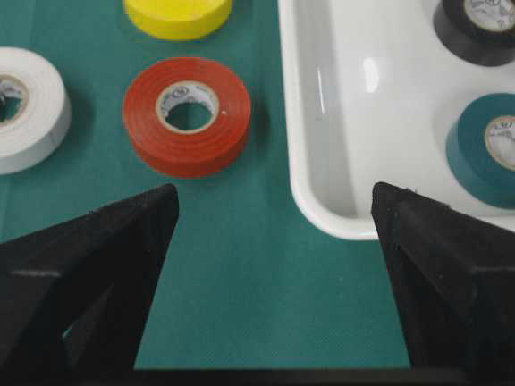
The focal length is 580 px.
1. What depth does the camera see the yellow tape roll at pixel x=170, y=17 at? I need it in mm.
362mm
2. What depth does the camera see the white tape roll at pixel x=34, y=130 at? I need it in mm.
316mm
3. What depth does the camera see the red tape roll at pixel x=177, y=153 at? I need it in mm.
317mm
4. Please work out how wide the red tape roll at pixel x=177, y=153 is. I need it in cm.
7.0cm
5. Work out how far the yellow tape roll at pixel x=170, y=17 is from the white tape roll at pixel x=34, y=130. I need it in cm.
11.0cm
